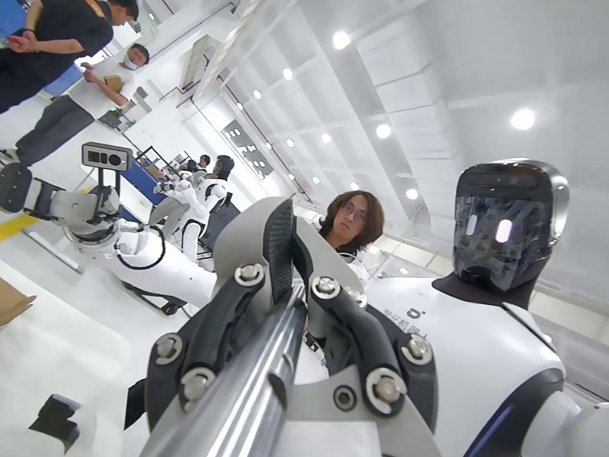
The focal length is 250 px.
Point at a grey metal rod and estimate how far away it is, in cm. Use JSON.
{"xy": [218, 451], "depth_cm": 4.8}
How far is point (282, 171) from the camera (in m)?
6.982
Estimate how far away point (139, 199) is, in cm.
234.6
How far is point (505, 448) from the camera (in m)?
0.267
